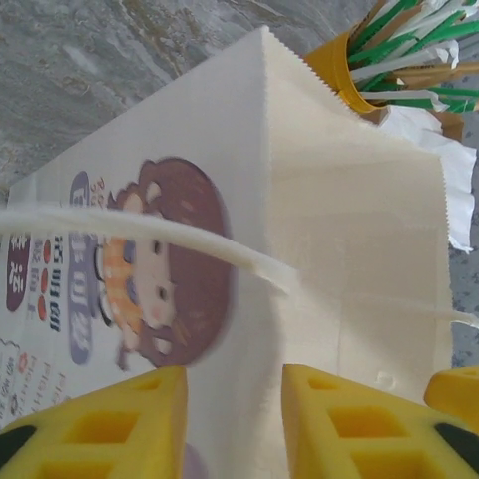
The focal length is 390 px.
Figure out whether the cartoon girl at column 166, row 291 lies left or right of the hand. left
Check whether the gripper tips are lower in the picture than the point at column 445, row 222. Yes.
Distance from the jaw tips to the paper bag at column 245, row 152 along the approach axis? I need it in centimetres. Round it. 3
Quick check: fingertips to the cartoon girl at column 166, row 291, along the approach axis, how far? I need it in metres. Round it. 0.03
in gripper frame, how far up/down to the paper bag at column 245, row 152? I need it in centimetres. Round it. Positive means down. -5
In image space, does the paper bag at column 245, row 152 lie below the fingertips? No.
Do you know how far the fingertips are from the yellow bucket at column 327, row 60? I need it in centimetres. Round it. 40
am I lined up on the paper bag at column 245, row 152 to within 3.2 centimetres No.
